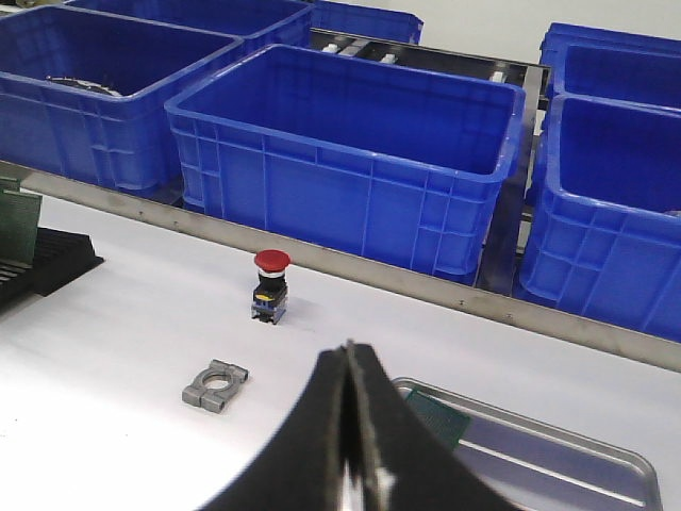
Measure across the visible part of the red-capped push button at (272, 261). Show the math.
Real size ≈ 3.8 cm
Opposite edges: (254, 261), (291, 261)
Size in pixels = 291 - 254 = 37 px
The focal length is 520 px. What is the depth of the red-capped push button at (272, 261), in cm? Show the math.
Depth = focal length × real size / size in pixels = 520 × 3.8 / 37 = 53.4 cm
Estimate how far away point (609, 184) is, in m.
0.81
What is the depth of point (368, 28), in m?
2.13
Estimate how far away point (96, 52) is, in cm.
101.8
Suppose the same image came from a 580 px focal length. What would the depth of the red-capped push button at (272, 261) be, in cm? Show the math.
Depth = focal length × real size / size in pixels = 580 × 3.8 / 37 = 59.6 cm
